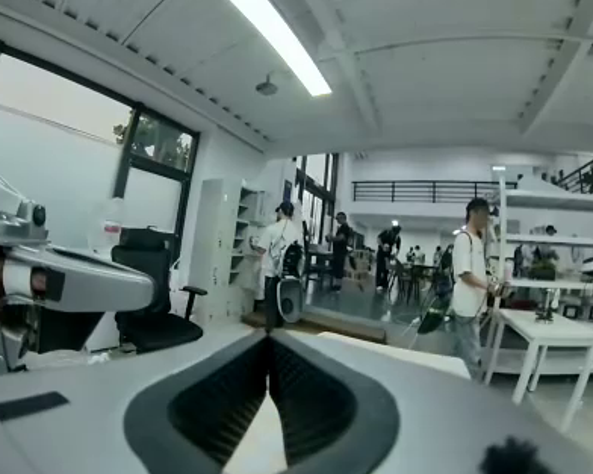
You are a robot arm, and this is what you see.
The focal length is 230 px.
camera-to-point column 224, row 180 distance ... 261cm
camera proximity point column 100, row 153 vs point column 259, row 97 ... Point column 100, row 153
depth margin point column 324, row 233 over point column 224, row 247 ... 194cm
